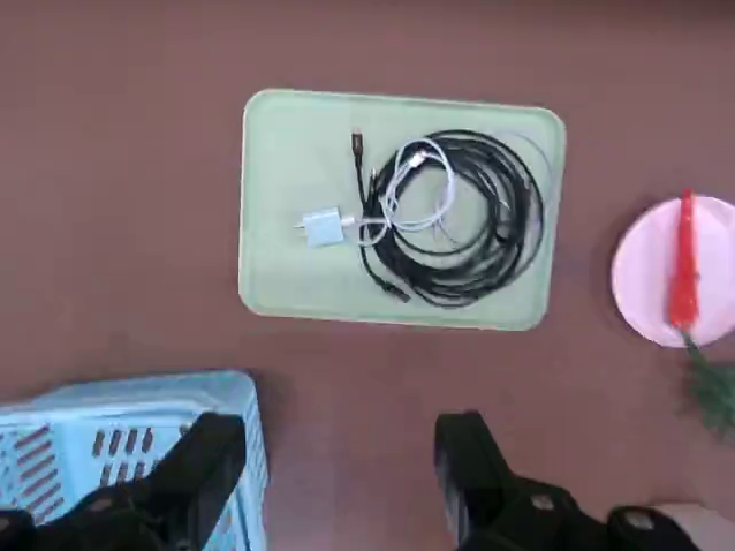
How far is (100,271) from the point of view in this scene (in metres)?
0.55

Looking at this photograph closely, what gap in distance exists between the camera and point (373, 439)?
575 mm

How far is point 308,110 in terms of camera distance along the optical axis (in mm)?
527

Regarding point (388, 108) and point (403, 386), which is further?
point (403, 386)

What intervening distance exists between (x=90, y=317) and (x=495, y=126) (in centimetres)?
55.2

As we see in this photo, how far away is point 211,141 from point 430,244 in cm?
29.0

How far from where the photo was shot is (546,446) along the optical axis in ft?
1.89

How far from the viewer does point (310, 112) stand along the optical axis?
527mm

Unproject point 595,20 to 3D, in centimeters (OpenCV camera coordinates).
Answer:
(26.5, -29.8, 51.6)

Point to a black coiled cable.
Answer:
(500,257)

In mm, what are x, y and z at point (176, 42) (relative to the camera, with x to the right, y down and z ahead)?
(-222, -272, 519)

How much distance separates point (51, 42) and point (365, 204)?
409 millimetres

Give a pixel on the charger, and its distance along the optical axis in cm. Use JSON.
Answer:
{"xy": [324, 226], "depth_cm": 54.1}

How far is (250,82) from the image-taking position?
0.52 metres

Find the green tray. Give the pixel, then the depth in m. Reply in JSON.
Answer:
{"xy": [304, 288], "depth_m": 0.552}

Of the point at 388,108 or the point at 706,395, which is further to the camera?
the point at 706,395

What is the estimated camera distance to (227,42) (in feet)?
1.70

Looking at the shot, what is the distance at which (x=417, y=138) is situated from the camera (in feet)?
1.71

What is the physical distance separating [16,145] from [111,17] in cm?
18.9
